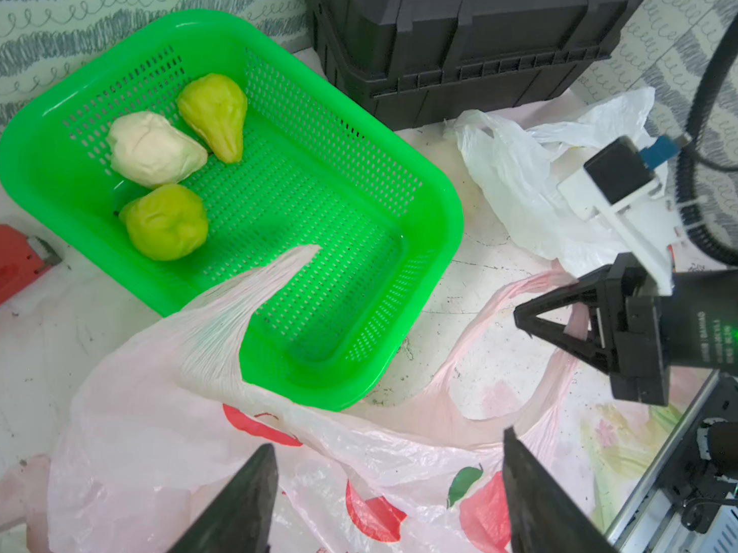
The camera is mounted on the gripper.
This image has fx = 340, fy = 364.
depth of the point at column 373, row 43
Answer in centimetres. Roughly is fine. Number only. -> 33
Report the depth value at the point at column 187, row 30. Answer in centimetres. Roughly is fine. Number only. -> 36
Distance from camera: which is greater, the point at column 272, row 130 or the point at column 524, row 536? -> point at column 272, row 130
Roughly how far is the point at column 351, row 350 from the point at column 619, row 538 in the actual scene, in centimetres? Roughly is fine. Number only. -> 37
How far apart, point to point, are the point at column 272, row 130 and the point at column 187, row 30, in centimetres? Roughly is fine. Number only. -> 12
